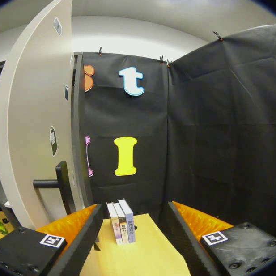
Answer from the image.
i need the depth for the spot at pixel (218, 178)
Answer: 747 mm
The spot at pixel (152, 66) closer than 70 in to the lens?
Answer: yes
